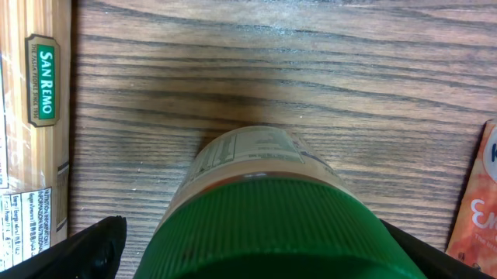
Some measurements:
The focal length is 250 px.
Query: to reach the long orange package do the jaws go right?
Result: yes
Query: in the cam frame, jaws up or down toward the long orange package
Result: down
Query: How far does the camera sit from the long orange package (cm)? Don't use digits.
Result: twelve centimetres
